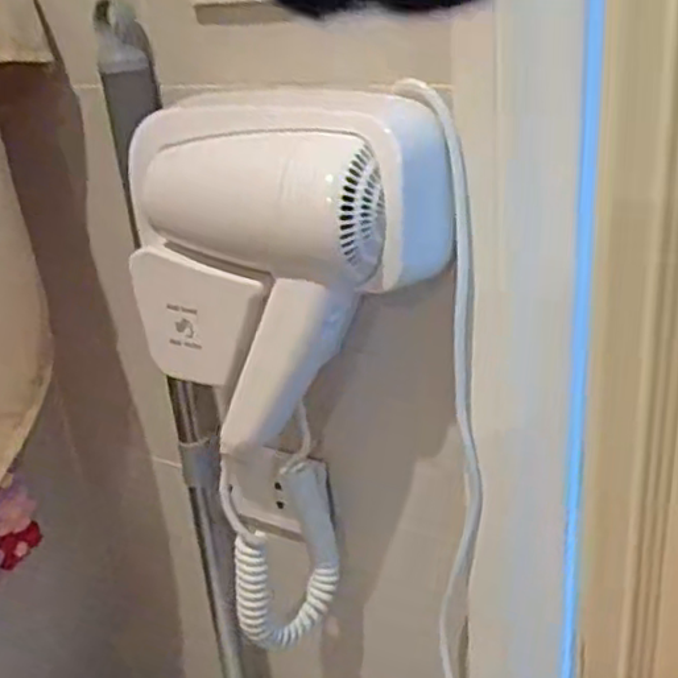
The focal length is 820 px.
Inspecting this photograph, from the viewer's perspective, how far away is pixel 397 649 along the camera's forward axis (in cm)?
73.1

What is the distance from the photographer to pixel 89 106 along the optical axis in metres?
0.558

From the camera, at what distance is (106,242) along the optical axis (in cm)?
60.0

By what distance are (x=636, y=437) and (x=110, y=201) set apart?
0.440 meters

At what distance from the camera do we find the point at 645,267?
24.0 centimetres

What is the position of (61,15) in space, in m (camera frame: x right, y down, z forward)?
(-0.180, -0.210, 0.527)

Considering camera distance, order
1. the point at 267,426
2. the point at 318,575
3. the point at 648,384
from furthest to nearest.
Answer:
the point at 318,575 → the point at 267,426 → the point at 648,384

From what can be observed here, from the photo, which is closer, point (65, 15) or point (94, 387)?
point (65, 15)

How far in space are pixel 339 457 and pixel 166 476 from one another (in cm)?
19.9

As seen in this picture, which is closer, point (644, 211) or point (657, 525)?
point (644, 211)

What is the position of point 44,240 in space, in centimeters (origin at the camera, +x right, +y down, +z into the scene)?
(-19.5, -6.5, 54.2)

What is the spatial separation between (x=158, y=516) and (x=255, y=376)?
0.319 metres

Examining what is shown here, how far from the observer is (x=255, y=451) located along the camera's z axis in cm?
47.3

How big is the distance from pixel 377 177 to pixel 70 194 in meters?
0.266

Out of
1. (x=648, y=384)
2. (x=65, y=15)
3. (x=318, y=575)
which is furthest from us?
(x=318, y=575)

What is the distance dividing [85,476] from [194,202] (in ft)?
0.991

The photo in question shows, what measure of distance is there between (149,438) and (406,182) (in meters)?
0.377

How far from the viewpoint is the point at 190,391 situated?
576mm

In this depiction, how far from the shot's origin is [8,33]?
1.600 feet

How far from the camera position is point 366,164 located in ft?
1.267

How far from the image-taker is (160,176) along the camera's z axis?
0.454 meters

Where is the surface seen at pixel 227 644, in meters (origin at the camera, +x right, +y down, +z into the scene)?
(-0.090, 0.245, 0.664)

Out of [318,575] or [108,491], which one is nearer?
[318,575]
